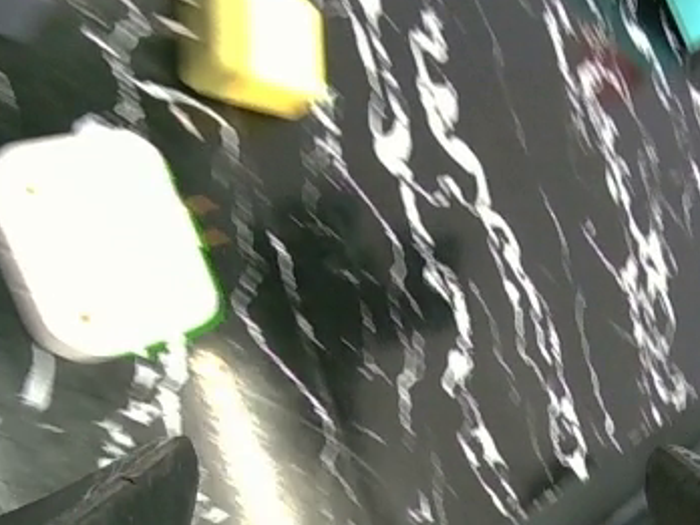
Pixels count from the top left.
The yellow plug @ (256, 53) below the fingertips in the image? Nope.
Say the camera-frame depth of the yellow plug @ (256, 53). ~0.275 m.
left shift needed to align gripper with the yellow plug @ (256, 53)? Yep.
